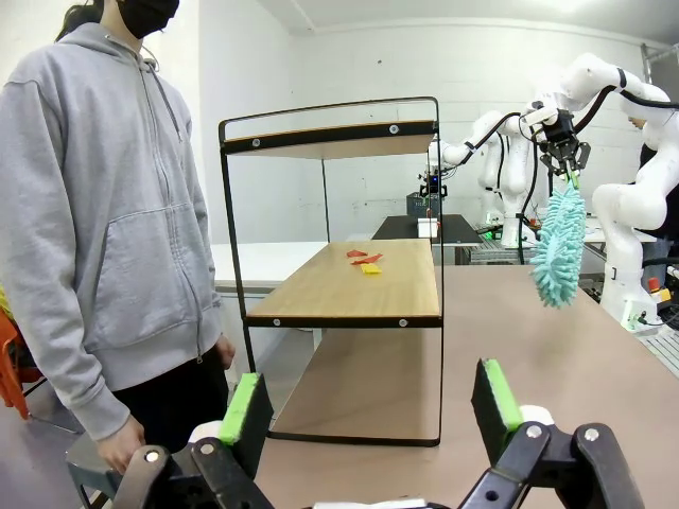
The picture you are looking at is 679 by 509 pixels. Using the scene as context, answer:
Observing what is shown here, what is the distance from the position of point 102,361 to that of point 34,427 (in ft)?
6.032

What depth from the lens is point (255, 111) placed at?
104.57 inches

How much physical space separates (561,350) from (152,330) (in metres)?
0.643

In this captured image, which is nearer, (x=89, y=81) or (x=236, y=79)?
(x=89, y=81)

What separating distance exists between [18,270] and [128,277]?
171mm

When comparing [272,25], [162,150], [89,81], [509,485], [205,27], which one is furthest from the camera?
[272,25]

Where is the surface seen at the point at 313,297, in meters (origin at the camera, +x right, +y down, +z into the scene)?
(-0.029, 0.041, 0.423)

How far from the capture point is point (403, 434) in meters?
0.413

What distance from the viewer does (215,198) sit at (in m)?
2.073

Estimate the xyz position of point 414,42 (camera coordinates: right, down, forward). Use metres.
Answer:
(0.740, -2.152, 3.344)

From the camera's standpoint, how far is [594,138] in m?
3.201

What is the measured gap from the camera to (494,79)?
3.298m

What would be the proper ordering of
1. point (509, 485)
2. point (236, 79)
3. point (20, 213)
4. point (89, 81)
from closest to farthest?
point (509, 485)
point (20, 213)
point (89, 81)
point (236, 79)

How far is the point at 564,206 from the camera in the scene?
61.2cm

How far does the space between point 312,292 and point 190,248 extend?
0.281m

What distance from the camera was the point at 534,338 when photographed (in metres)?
0.610

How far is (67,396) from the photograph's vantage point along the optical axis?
362 millimetres

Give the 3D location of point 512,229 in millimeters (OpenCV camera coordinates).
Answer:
(924, -165, 1907)

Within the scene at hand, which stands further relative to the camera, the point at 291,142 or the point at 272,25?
the point at 272,25

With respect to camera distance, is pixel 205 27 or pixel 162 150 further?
pixel 205 27

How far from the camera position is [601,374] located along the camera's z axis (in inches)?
18.14

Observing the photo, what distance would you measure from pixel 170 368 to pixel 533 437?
57.4 cm

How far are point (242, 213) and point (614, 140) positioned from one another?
12.128ft
